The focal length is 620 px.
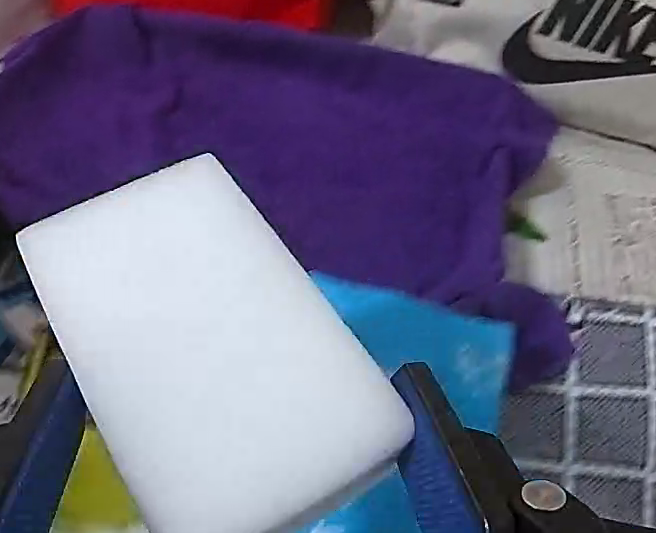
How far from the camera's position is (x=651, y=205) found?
0.36 metres

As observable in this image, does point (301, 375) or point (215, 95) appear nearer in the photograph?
point (301, 375)

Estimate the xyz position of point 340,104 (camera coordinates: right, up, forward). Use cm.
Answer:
(1.0, 10.7, 39.9)

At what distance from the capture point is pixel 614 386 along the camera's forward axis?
0.880ft

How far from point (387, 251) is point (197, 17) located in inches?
9.15

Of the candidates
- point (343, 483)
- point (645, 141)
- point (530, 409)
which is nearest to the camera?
point (343, 483)

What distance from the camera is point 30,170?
344 mm

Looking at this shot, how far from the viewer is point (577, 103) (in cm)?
38.0

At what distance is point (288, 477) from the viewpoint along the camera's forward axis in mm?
101

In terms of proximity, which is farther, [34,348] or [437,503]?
[34,348]

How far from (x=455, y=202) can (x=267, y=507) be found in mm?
270

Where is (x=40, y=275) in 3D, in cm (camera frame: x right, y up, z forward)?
(-6.0, -0.3, 11.8)

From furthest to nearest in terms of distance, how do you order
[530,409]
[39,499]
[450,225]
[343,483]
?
1. [450,225]
2. [530,409]
3. [343,483]
4. [39,499]

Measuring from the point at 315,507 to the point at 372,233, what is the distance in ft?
0.78

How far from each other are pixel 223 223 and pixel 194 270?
12 mm

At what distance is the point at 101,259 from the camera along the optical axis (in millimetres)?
119

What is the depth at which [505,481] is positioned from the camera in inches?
3.26

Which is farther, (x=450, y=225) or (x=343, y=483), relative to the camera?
(x=450, y=225)

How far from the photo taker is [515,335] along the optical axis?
0.27 meters

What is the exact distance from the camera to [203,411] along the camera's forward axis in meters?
0.10

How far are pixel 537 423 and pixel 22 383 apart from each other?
0.780 ft

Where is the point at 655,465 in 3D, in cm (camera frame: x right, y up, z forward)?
(15.3, -9.3, 24.6)

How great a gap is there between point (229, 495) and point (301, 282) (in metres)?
0.04
